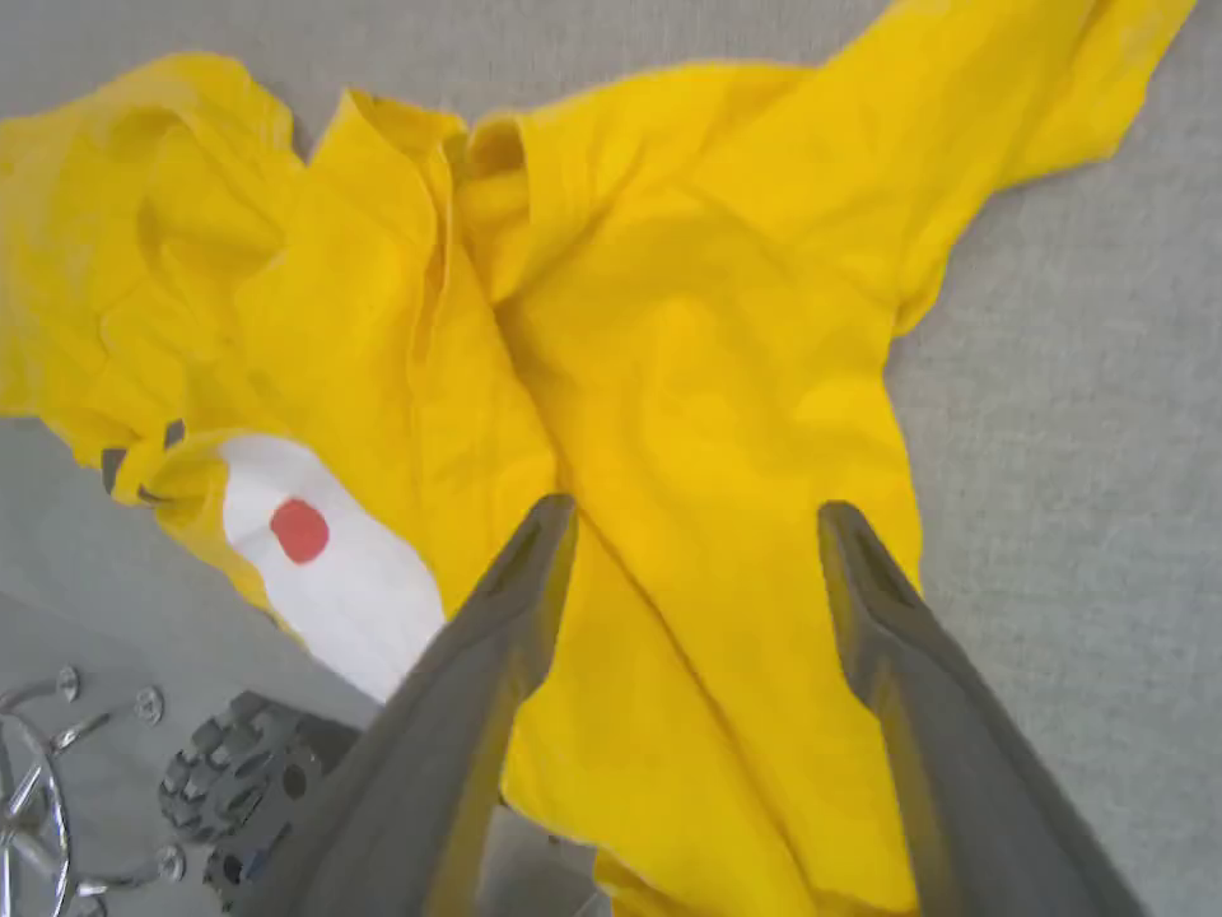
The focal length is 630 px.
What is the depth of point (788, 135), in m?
0.117
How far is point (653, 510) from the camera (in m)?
0.154
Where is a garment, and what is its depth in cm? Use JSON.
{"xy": [682, 357], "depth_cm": 14.5}
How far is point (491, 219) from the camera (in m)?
0.151
